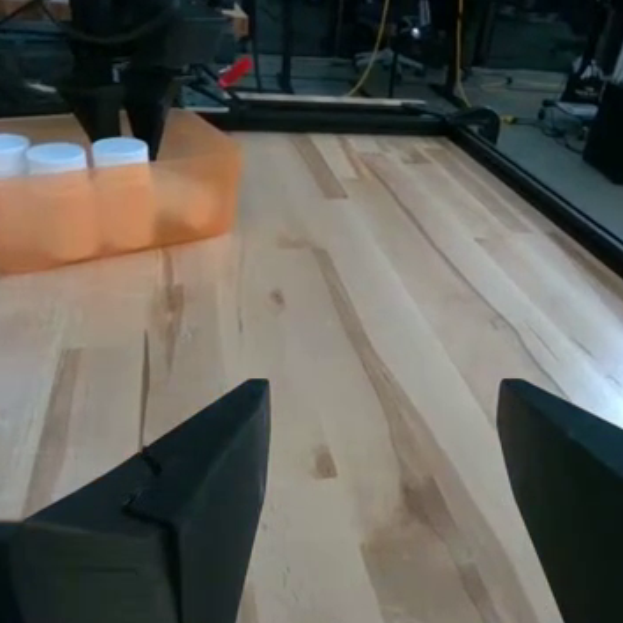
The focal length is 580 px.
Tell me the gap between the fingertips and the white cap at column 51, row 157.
Looks like 33.7 cm.
